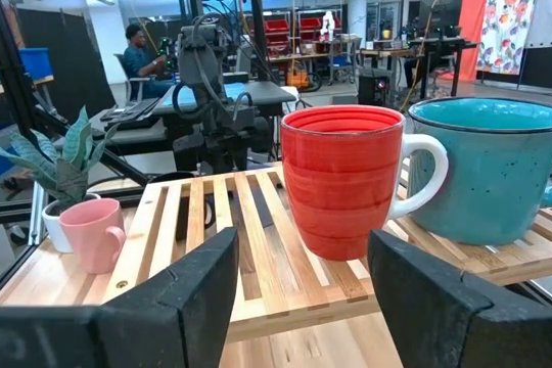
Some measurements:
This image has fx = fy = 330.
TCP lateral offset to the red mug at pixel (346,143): right 3 centimetres
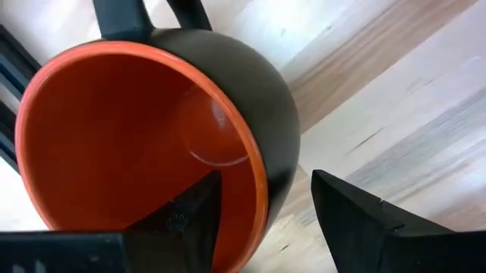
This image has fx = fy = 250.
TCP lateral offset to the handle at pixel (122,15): left 5 centimetres
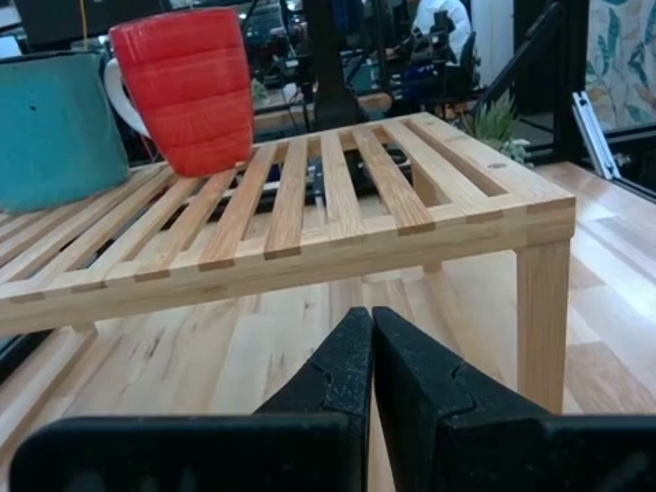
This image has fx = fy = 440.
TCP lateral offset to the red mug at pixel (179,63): left 11 centimetres
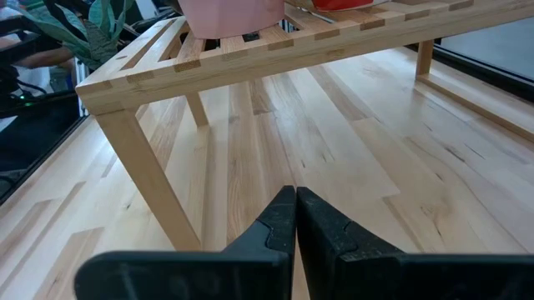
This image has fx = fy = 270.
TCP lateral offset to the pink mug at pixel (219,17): left 5 centimetres
